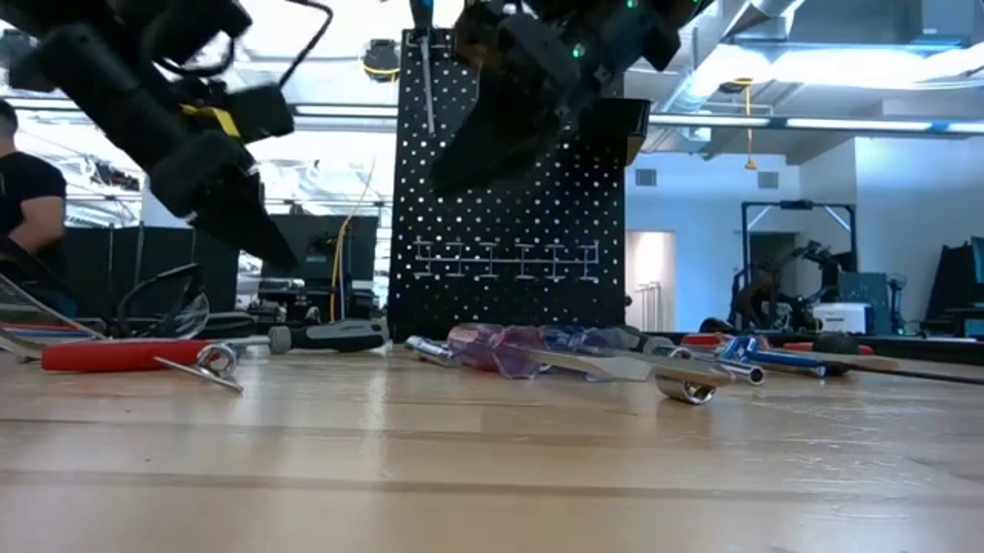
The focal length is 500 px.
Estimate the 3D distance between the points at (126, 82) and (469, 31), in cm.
23.1
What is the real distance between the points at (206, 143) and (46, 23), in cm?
17.0
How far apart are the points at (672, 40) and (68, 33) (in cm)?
41.2
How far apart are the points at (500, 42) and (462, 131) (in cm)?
6.0
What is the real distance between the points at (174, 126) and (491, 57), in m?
0.228
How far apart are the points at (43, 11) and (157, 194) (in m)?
0.173
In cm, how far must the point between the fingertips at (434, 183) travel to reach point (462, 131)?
4.6
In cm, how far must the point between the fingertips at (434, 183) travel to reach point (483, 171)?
4.9
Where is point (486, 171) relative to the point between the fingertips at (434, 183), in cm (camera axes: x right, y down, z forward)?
3.8, -1.5, 3.1
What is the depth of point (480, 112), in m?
0.334
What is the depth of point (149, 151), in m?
0.342
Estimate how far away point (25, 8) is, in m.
0.335
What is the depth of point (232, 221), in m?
0.357
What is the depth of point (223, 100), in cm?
35.8
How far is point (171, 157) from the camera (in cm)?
28.9
